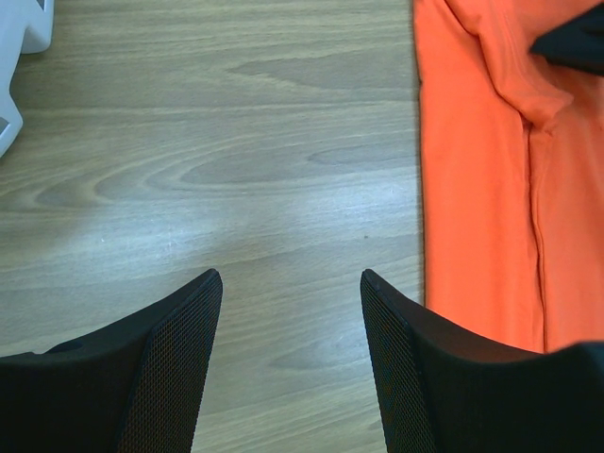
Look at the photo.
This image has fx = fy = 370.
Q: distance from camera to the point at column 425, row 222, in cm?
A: 30.4 centimeters
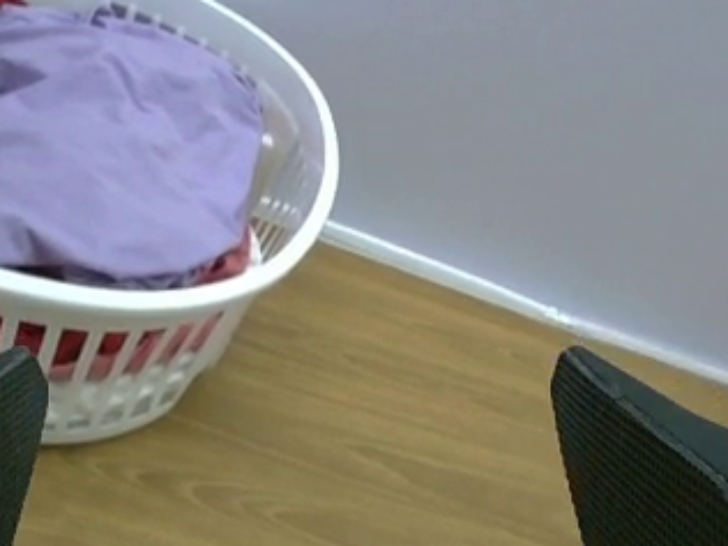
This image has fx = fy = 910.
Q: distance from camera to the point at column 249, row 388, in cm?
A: 66.4 centimeters
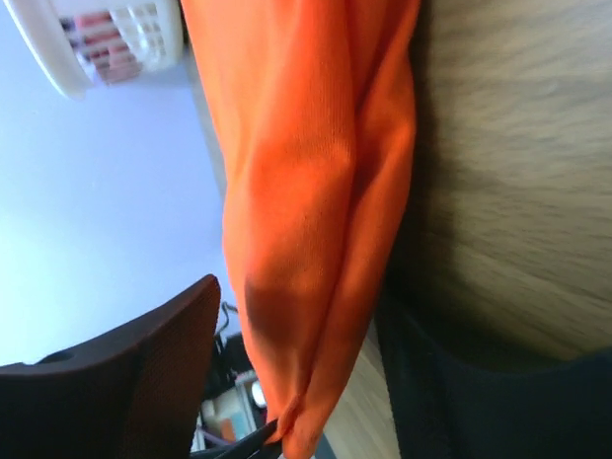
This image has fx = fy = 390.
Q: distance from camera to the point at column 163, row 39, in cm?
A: 46.2 centimeters
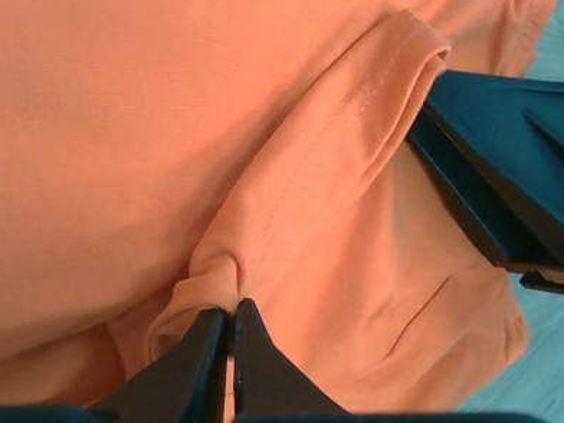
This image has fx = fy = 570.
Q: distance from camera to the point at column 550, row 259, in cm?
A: 20.7 centimeters
